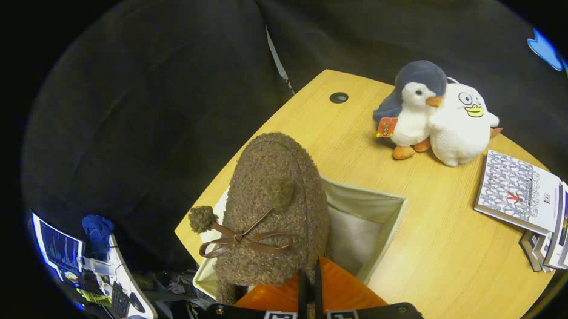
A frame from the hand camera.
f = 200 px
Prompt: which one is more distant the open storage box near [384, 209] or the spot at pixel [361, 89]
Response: the spot at pixel [361, 89]

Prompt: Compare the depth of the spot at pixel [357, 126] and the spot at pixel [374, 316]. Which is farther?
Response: the spot at pixel [357, 126]

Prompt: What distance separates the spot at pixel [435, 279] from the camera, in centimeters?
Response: approx. 21.3 cm

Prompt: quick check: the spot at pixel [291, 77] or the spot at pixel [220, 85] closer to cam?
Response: the spot at pixel [220, 85]

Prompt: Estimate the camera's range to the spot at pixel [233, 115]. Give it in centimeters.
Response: approx. 86.9 cm

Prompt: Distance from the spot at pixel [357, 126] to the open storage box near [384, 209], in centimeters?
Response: approx. 29.7 cm

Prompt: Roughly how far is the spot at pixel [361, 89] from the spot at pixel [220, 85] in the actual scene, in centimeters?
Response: approx. 54.7 cm

